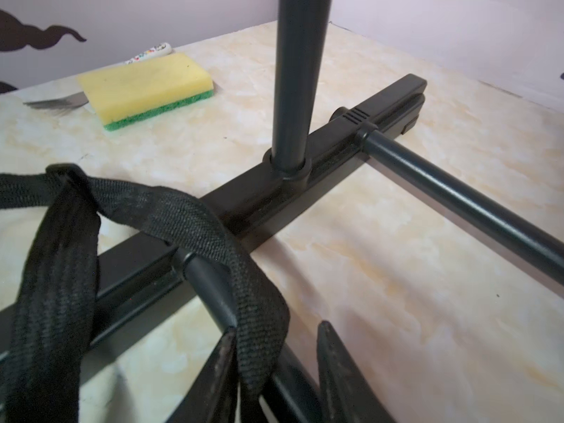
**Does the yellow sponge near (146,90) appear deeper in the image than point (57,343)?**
Yes

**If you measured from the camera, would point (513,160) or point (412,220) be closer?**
Point (412,220), by the look of it.

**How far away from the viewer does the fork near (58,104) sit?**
23.6 cm, roughly.

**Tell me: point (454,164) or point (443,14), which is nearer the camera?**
Point (454,164), by the look of it.

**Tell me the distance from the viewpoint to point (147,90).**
Point (147,90) sits about 23.5 cm away.

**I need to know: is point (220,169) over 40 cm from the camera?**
No

